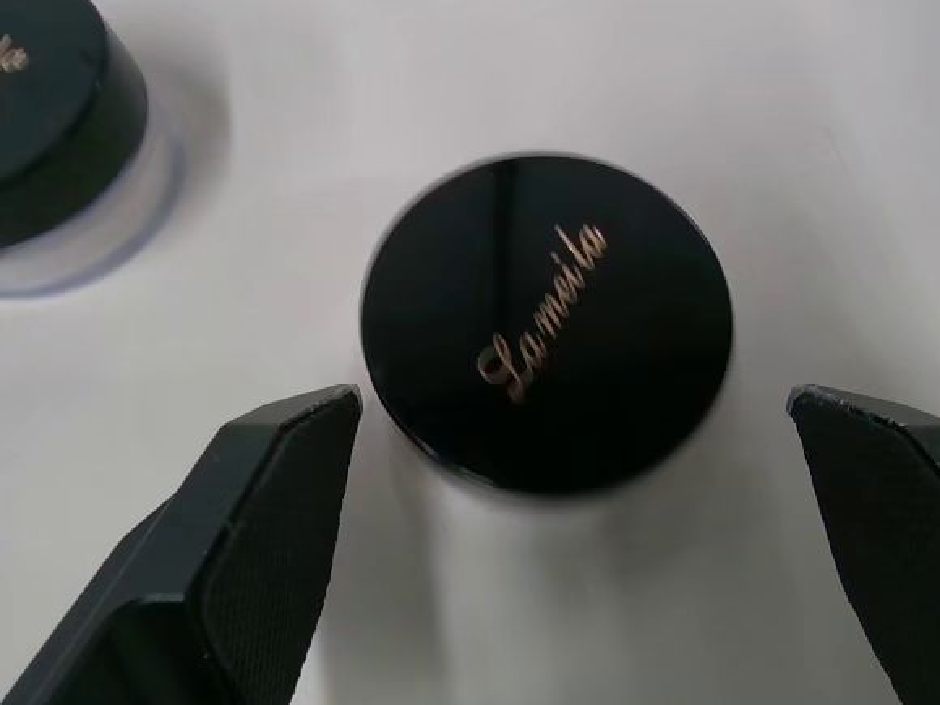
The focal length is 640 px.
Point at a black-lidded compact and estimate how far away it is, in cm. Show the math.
Location: (545, 318)
Edge pixels: (372, 266), (719, 382)
Size in pixels = sqrt((719 - 372)^2 + (382 - 266)^2) = 366 px
True size ≈ 5.4 cm
Distance = focal length * true size / size in pixels = 640 * 5.4 / 366 = 9.4 cm
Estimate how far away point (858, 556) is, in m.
0.079
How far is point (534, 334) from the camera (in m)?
0.092
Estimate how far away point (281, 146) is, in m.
0.133
